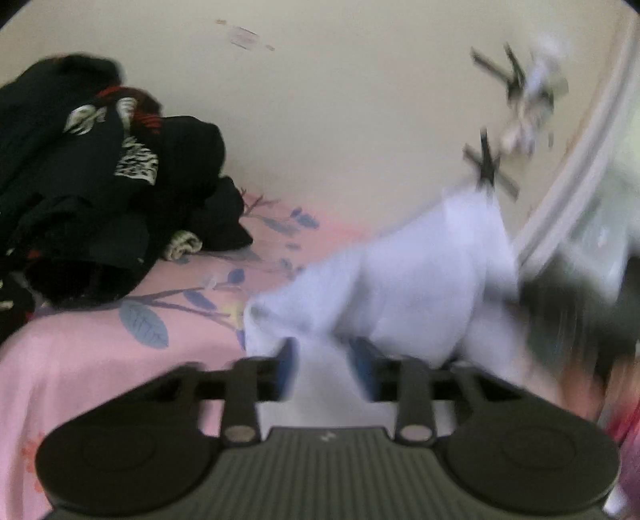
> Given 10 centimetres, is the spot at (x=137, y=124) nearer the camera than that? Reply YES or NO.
NO
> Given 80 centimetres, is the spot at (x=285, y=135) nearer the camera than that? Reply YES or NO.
YES
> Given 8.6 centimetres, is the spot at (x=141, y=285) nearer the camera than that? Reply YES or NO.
NO
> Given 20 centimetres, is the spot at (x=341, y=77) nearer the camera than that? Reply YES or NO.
NO
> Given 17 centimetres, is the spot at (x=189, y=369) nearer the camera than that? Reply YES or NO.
YES
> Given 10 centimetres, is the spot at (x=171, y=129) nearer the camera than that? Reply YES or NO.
NO
